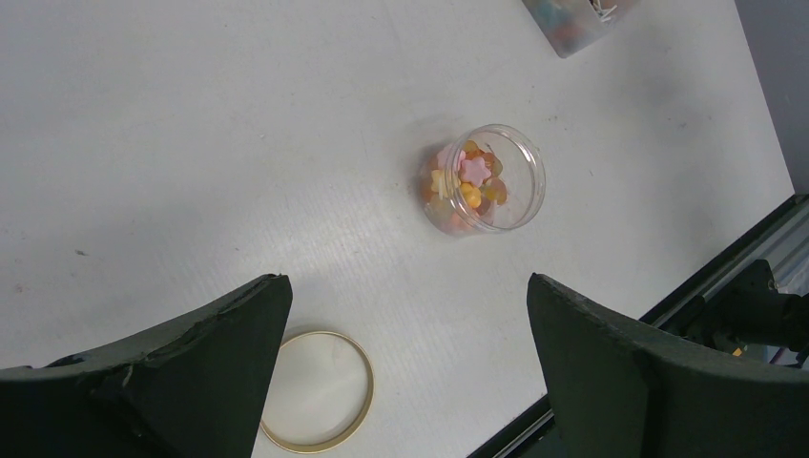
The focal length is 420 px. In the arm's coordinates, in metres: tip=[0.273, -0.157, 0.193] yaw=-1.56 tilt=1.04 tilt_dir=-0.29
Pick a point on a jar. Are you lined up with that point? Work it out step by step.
Jar: pixel (481, 178)
Going straight down, the gripper lands at: (302, 277)
Error right in the image ≈ 0.125 m
Error up in the image ≈ 0.077 m
Image right, in the arm's axes = (cos(yaw), sin(yaw)) = (cos(-1.56), sin(-1.56)) = (0.011, -1.000)
Image up, in the arm's axes = (-sin(yaw), cos(yaw)) = (1.000, 0.011)
Move = error right × image right + error up × image up = 0.125 × (0.011, -1.000) + 0.077 × (1.000, 0.011) = (0.078, -0.124) m
Target = tip + move = (0.273, -0.157) + (0.078, -0.124) = (0.351, -0.281) m
Length of the move = √(0.078² + (-0.124)²) = 0.146 m
Lined up (within 0.02 m)? 0.146 ≥ 0.02, so no
